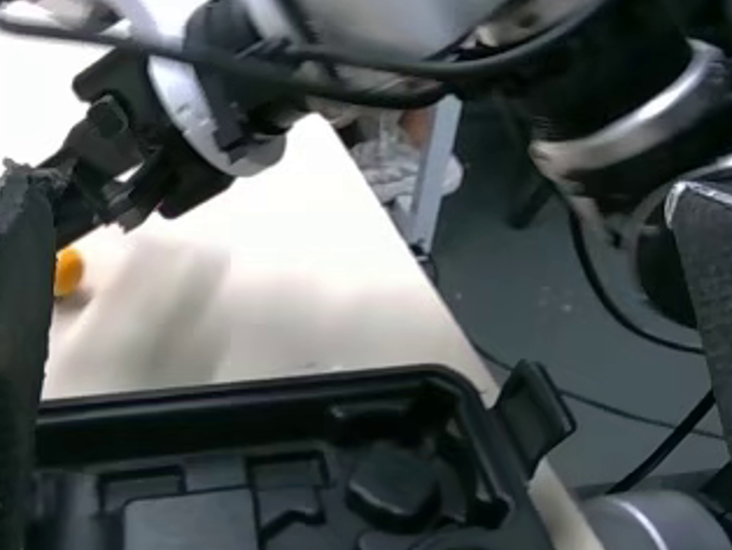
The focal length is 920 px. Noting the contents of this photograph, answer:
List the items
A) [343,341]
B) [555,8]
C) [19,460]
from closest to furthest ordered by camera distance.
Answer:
1. [19,460]
2. [555,8]
3. [343,341]

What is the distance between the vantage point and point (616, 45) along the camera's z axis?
29.1 centimetres

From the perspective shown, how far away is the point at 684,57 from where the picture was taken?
0.30 metres

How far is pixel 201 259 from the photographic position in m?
0.43

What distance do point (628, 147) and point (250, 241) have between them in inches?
7.90

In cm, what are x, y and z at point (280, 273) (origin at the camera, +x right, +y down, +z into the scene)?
(-4.0, -0.1, 42.2)

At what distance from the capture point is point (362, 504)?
0.29 meters

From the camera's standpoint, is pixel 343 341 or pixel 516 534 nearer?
pixel 516 534

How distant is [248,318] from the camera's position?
0.39 metres

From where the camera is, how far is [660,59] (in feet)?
0.97

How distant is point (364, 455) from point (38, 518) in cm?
10.7

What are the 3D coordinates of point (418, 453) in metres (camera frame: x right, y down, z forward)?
(0.017, 0.061, 0.318)

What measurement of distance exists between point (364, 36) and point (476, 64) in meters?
0.04

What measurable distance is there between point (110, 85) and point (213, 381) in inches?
4.61

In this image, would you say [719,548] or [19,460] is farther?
[719,548]

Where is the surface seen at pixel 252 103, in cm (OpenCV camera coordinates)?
(-3.7, -5.5, 29.5)

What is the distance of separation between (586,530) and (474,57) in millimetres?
162

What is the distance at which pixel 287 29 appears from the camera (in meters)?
0.28

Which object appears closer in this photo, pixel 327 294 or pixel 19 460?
pixel 19 460

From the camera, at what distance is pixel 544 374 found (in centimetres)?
30.2

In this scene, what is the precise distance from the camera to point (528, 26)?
0.934ft

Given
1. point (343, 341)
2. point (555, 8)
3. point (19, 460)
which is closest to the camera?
point (19, 460)

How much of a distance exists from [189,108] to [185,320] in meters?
0.12
